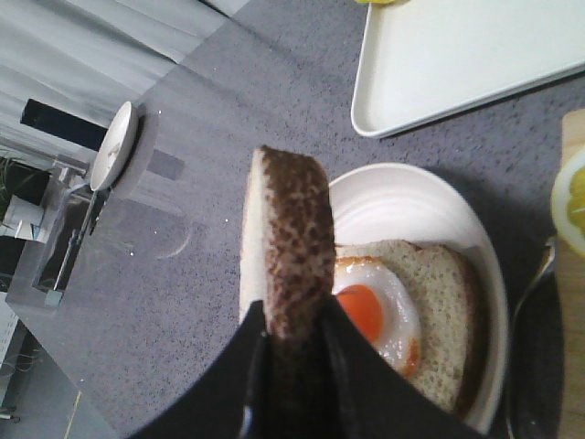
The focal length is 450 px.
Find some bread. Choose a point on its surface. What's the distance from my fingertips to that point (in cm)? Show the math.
Where the fingertips would meet: at (301, 332), depth ≈ 11.7 cm
Bread: at (440, 279), depth ≈ 21.7 cm
Forward = object depth - fingertip depth = 21.7 - 11.7 = 10.0 cm
Right of the fingertips ≈ 6.9 cm
Down from the fingertips ≈ 0.2 cm
Total distance = √(forward² + right² + down²) = √(10.0² + 6.9² + 0.2²) = 12.2 cm
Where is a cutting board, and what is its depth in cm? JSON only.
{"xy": [569, 264], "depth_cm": 17.9}
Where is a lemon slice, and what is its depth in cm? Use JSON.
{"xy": [568, 198], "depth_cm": 18.7}
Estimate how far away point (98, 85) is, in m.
1.01
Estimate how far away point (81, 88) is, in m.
1.04
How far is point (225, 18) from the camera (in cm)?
72.3
